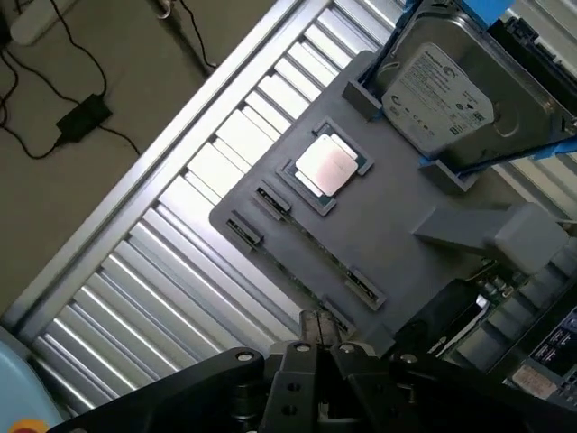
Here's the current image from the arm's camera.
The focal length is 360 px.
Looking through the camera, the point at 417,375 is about 9.6 centimetres away.
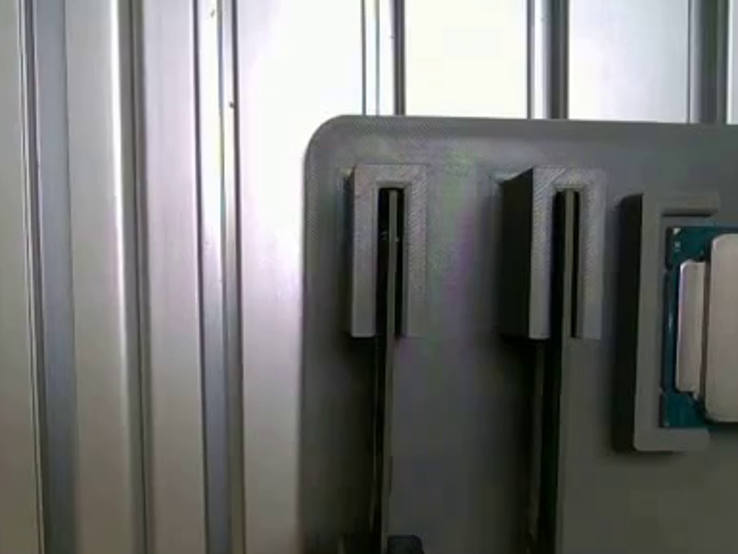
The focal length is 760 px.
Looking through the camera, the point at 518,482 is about 17.7 centimetres away.
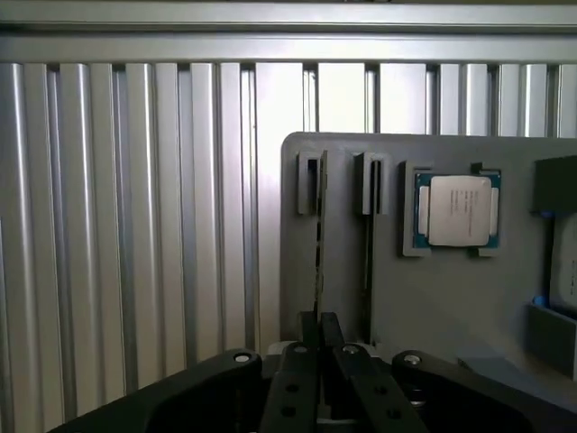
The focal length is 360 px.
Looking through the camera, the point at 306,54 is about 22.3 centimetres away.
